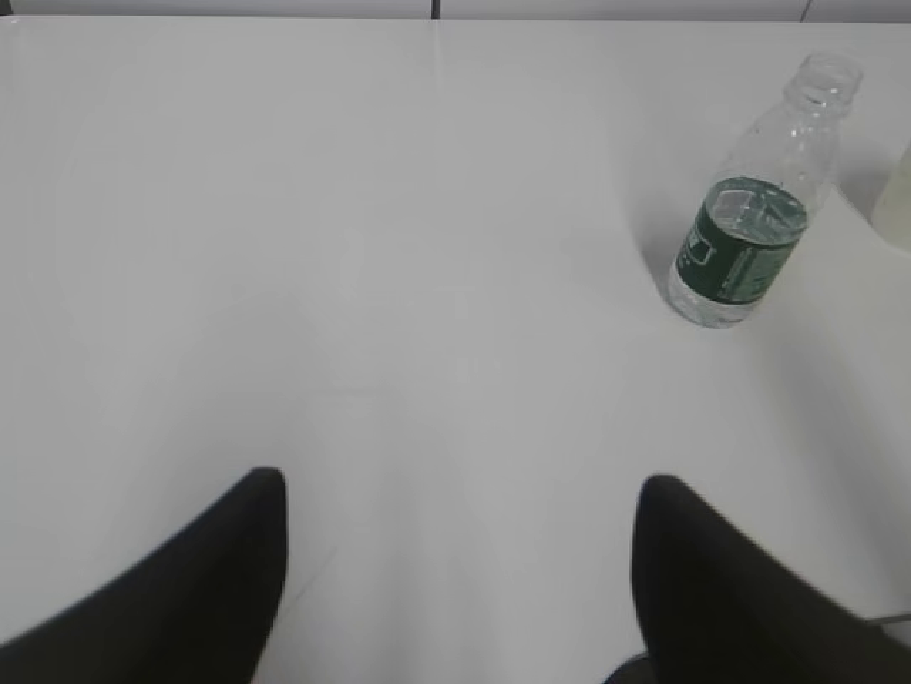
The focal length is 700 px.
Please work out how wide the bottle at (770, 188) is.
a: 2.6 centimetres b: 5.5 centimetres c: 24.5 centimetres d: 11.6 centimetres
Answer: b
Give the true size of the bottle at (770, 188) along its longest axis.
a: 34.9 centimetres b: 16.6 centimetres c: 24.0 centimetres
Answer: b
